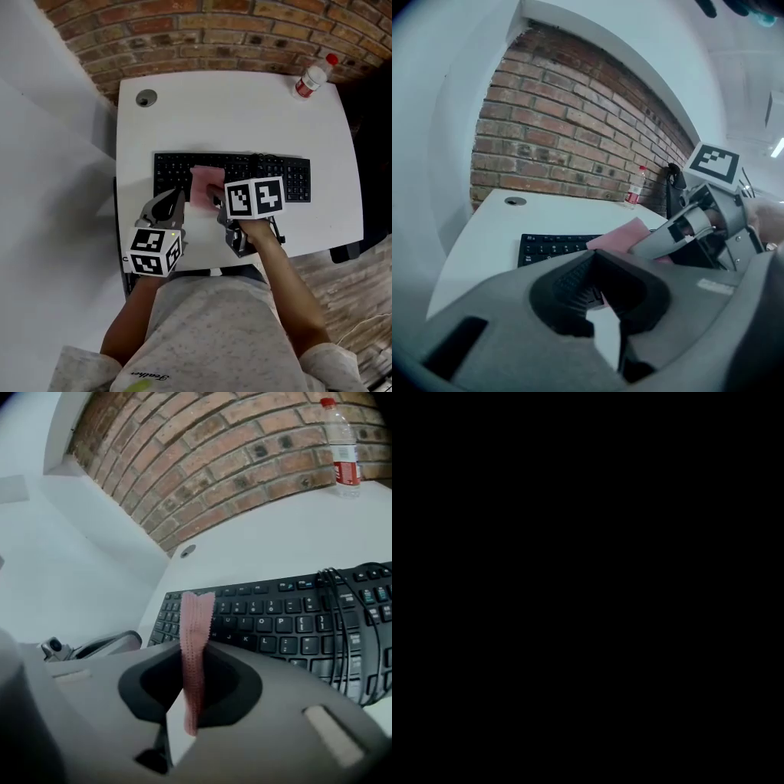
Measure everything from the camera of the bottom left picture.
(1) Of point (191,569) and point (246,618), which one is farther from the camera?
Solution: point (191,569)
(2) Tell me the distance from the viewpoint to point (290,543).
Solution: about 16.2 centimeters
(3) Point (134,608) is how far from the camera?
Solution: about 42.5 centimeters
(4) Looking at this photo, what's the depth of point (281,574)?
Solution: about 14.9 centimeters
(5) Using depth, how far is point (191,569) from point (281,574)?
Solution: about 21.4 centimeters
(6) Which is closer to the camera if you compare point (259,537) and point (231,546)?
Solution: point (259,537)
